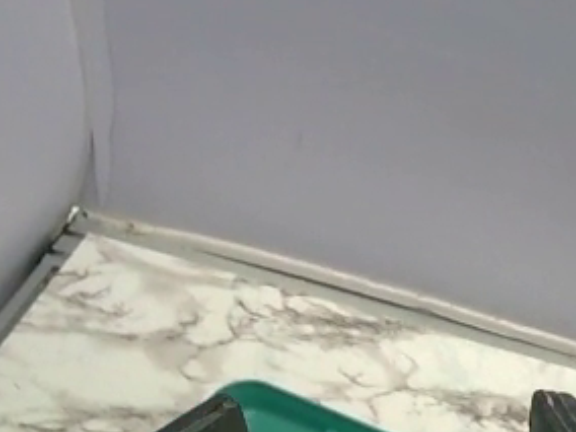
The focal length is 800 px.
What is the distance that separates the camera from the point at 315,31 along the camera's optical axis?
0.63 meters

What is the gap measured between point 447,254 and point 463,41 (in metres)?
0.20

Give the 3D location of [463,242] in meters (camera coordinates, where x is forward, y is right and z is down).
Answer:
(0.700, 0.157, 0.023)

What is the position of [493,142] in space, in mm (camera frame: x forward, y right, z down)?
(638, 167, -60)

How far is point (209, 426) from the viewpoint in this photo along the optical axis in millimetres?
124

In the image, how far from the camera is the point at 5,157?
2.084 ft

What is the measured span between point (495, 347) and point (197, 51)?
359 millimetres

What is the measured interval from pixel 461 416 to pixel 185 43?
0.37 metres

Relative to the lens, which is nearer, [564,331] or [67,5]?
[67,5]

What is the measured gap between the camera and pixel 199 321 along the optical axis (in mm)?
682

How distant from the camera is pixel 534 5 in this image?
56.7cm

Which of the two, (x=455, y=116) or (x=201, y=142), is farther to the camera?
(x=201, y=142)

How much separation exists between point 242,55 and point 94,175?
200 millimetres

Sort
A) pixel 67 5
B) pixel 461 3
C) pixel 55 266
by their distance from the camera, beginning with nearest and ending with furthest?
pixel 461 3 → pixel 67 5 → pixel 55 266

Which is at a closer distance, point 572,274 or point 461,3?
point 461,3

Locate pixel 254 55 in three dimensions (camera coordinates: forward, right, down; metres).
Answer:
(0.659, -0.023, -0.124)

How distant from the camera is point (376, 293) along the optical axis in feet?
2.42

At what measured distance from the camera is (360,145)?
676 mm

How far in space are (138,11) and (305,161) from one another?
173 mm

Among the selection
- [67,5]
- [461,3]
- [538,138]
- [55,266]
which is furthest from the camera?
[55,266]

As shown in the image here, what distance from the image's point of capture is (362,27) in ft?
2.03

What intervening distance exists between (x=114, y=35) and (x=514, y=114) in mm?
325

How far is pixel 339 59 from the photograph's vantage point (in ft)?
2.09
